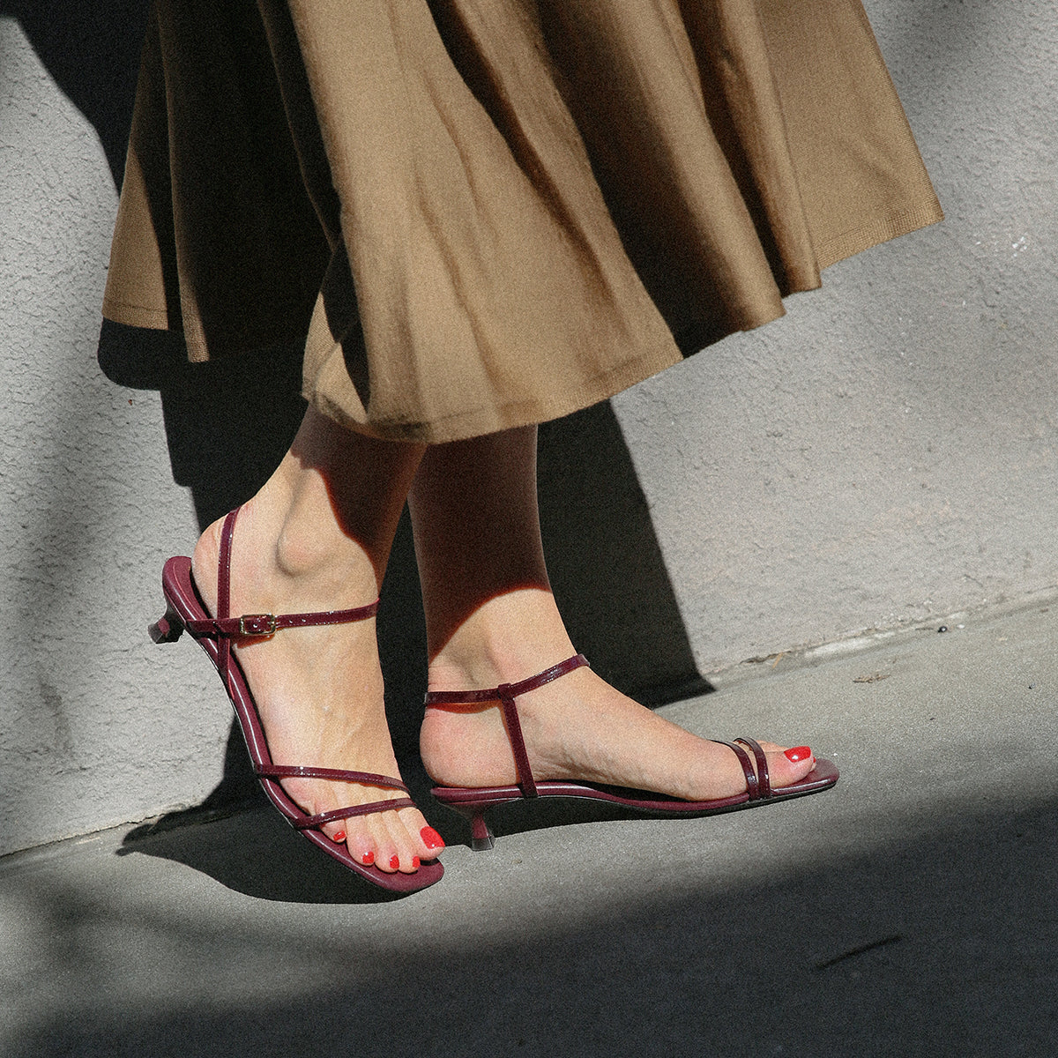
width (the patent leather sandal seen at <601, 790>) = 8.9 centimetres
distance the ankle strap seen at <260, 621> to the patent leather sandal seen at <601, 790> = 23.0 centimetres
